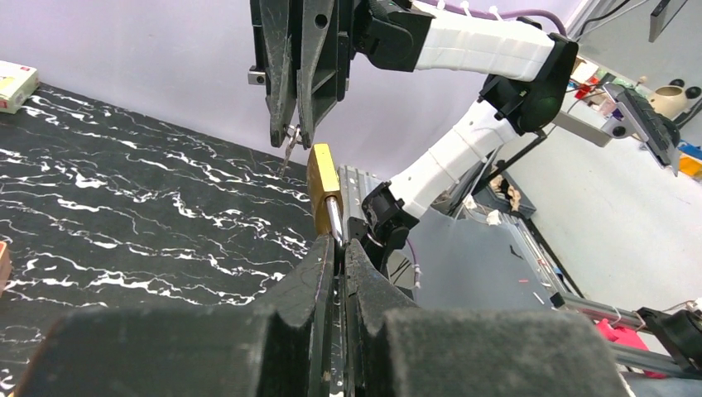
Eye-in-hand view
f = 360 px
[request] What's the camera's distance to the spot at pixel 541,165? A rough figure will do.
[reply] about 3.0 m
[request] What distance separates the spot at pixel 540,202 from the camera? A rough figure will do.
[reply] about 2.9 m
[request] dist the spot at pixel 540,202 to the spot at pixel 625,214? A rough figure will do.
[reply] about 0.6 m
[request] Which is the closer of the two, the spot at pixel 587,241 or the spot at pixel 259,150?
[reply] the spot at pixel 259,150
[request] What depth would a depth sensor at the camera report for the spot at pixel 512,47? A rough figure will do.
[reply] about 0.4 m
